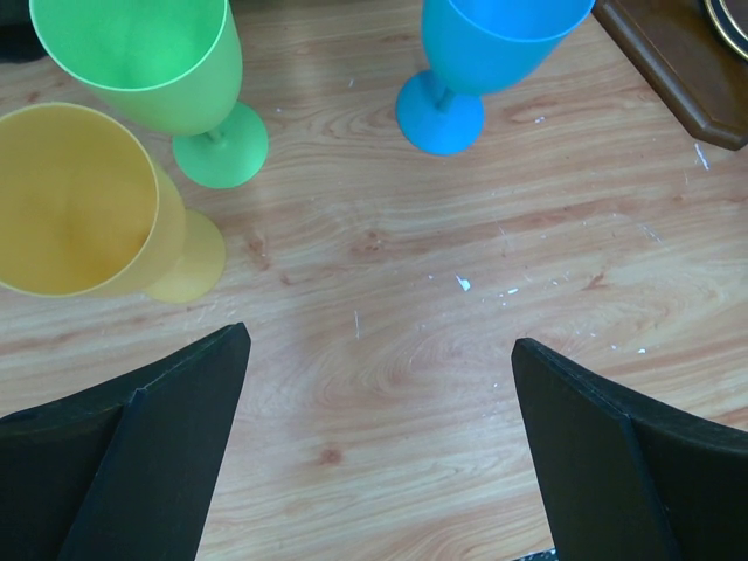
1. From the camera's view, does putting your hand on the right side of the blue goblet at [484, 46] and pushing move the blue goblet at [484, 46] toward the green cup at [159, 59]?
Yes.
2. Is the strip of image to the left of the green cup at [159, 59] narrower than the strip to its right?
Yes.
